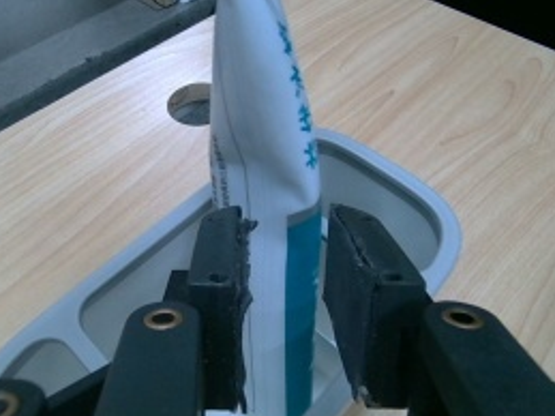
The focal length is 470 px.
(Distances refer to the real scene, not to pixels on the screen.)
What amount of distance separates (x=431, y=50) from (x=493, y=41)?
57 mm

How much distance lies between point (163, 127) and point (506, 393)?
1.029 ft

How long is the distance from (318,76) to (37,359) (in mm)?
309

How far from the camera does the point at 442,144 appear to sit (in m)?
0.336

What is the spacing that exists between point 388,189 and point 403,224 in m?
0.014

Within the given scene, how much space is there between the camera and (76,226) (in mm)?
281

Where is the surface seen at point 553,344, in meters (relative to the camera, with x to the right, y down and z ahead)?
(0.142, 0.070, 0.249)

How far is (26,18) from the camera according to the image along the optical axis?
58.11 inches

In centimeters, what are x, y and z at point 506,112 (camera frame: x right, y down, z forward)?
(16.8, -7.0, 35.9)

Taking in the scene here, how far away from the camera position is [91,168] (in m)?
0.311

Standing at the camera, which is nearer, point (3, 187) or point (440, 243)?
point (440, 243)

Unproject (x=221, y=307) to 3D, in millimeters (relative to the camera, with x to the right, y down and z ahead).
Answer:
(-9, 16, 73)

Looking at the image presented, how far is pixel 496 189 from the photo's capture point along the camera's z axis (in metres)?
0.313

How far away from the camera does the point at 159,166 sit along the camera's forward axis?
12.37 inches

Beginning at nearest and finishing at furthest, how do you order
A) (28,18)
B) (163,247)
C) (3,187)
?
(163,247), (3,187), (28,18)

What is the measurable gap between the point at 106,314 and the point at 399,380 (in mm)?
97

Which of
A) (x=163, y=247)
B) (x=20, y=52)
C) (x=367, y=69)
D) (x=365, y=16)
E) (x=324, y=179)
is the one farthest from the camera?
(x=20, y=52)

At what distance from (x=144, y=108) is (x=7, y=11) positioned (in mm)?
1526

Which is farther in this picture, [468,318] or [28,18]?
[28,18]

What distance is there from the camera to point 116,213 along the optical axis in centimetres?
28.9

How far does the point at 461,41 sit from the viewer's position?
41.4 cm

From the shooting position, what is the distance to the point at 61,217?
0.934ft

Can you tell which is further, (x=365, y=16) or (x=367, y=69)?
(x=365, y=16)
